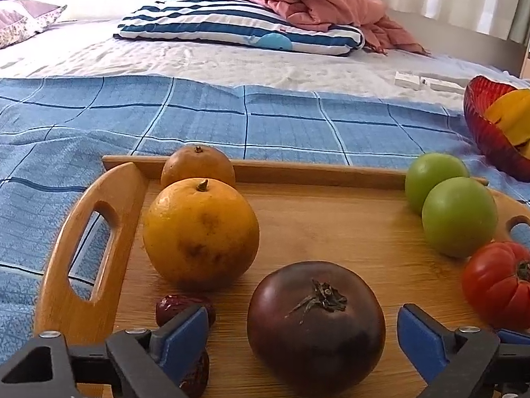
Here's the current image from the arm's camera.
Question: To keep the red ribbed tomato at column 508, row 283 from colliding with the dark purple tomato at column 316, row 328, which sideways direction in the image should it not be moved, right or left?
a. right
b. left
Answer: b.

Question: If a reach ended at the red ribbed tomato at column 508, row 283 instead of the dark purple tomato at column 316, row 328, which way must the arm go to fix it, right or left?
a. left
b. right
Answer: a.

